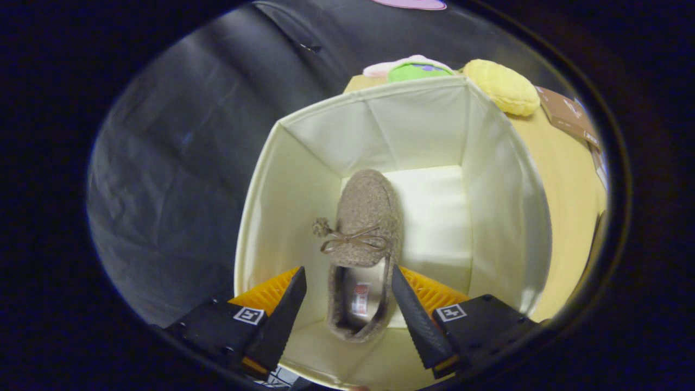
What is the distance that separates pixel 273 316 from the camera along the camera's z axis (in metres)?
0.070

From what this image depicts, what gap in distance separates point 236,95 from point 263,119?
5.46 inches

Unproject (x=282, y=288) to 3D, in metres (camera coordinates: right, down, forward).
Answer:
(-0.049, 0.069, 0.104)

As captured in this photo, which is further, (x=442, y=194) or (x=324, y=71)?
(x=324, y=71)

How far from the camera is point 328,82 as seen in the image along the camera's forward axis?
21.49 inches

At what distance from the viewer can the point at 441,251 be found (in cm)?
17.7

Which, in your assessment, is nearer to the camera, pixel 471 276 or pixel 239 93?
pixel 471 276

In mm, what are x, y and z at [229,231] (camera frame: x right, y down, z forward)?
(-326, 88, 389)

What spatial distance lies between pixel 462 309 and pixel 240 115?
60.3 cm

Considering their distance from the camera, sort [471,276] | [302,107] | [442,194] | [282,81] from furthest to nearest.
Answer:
[302,107] > [282,81] > [442,194] > [471,276]

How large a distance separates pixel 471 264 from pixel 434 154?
0.160m

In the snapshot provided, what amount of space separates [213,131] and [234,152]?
0.101m

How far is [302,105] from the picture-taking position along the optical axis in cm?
54.5

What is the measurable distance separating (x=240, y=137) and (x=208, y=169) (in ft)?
0.449

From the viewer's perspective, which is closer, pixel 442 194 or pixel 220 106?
pixel 442 194

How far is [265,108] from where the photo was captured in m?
0.438

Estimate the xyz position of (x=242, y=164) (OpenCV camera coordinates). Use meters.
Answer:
(-0.307, -0.122, 0.424)

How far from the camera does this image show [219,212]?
0.376m

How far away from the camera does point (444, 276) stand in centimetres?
16.2

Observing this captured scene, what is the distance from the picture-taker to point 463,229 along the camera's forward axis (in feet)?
0.586

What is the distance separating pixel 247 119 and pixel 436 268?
58.8cm

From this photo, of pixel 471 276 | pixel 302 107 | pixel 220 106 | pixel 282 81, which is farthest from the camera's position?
pixel 302 107

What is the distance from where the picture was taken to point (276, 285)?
0.107 meters
